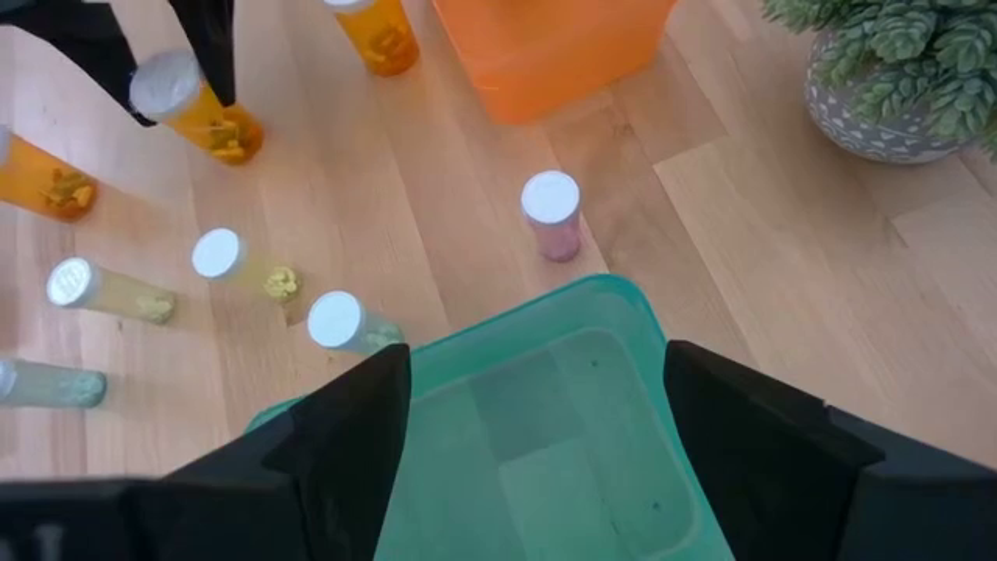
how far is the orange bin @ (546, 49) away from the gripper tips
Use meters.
0.199 metres.
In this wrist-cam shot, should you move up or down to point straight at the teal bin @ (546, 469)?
Down.
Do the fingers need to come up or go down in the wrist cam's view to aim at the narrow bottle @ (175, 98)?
Up.
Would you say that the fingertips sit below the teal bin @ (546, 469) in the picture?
No.
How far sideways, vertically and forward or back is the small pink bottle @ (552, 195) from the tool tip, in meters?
0.014 metres right / 0.011 metres up / 0.133 metres forward.
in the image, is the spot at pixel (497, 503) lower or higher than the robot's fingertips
Lower.
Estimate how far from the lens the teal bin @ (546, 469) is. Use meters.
0.254 metres.
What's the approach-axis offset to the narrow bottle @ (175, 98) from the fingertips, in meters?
0.208 metres.
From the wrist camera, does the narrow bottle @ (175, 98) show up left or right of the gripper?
Left.
